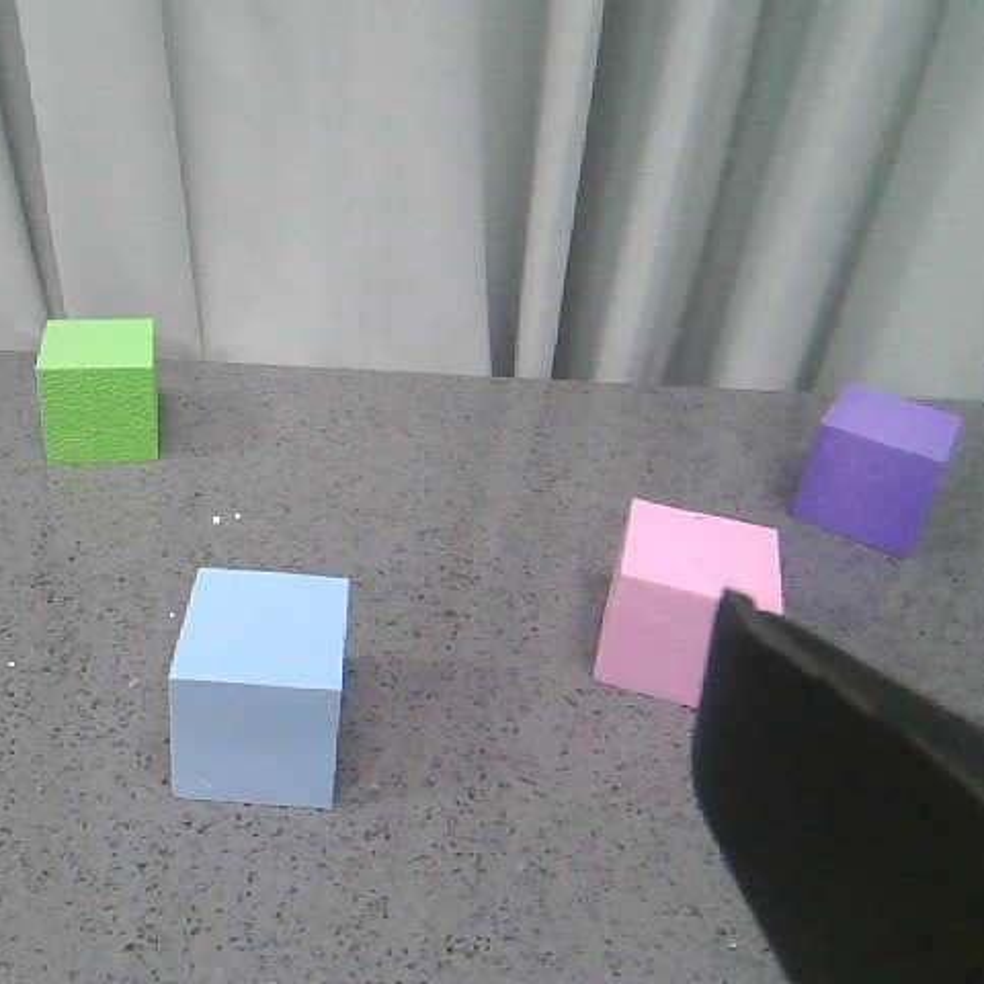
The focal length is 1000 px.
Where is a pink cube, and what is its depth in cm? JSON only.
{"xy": [681, 558], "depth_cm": 41.9}
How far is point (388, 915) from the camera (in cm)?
34.0
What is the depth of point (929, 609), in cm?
49.5
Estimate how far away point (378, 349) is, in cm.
68.2
